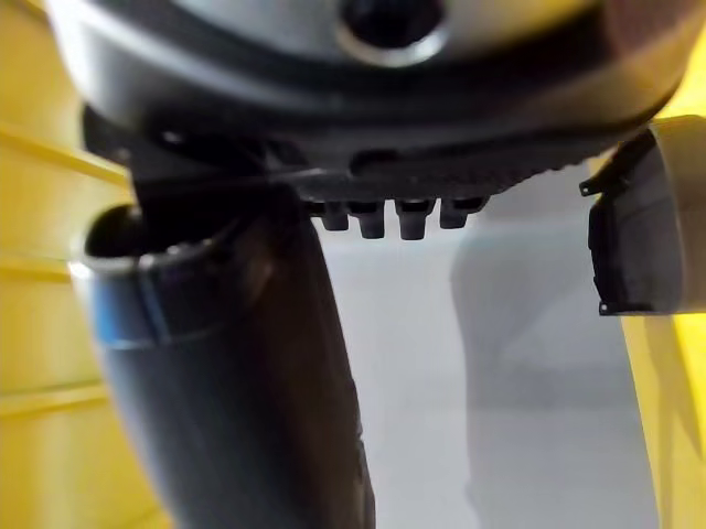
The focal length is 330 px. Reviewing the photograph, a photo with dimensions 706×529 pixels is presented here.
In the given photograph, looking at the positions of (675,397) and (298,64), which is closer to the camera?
(298,64)

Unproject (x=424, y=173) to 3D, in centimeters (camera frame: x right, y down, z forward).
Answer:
(1.5, -2.2, 7.6)

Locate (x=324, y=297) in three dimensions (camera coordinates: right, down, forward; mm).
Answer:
(-8, 6, 74)

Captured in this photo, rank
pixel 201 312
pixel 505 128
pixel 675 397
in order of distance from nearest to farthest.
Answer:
pixel 201 312
pixel 505 128
pixel 675 397

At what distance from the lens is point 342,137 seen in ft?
0.212

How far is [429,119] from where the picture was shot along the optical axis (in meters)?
0.062

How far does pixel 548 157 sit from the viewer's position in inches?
2.03

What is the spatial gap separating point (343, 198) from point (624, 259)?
0.090 m

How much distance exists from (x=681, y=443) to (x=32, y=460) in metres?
0.176

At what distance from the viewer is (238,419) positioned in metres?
0.062

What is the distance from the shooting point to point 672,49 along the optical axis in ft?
0.175

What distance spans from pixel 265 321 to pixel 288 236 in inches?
0.72

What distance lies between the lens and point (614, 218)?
0.313ft

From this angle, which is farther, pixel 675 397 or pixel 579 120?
pixel 675 397

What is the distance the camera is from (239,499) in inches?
2.47

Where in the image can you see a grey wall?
(441,365)

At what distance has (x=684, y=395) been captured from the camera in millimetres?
82
